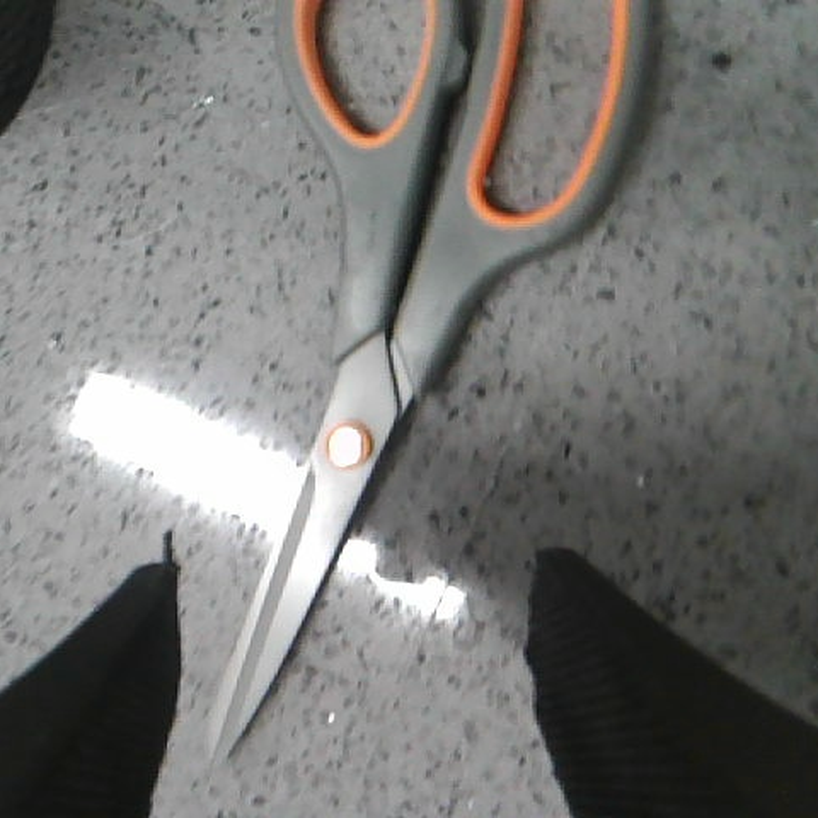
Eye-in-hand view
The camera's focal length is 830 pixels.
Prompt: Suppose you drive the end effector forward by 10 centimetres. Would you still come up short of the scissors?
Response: no

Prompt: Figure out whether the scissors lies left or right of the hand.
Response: right

